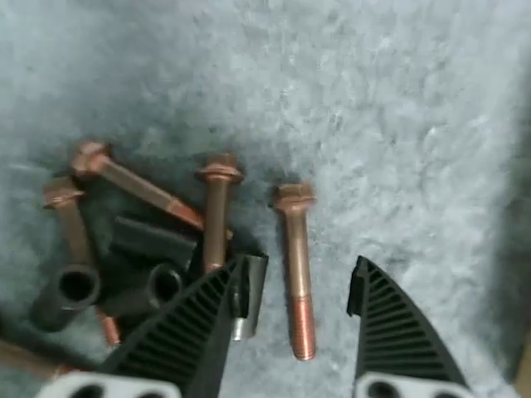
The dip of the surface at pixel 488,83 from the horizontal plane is 0°.
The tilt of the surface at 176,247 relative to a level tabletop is 2°.
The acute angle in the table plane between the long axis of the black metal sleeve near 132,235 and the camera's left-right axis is 18°.
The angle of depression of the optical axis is 86°.
